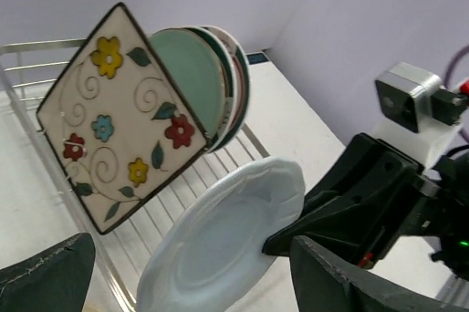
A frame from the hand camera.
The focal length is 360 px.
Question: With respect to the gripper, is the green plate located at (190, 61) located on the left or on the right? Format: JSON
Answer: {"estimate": "left"}

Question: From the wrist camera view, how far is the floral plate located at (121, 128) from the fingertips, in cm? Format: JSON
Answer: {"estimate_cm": 32.9}

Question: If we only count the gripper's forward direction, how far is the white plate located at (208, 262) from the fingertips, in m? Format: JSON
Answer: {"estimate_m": 0.043}

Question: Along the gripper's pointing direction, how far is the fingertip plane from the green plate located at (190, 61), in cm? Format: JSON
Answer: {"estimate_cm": 39.6}

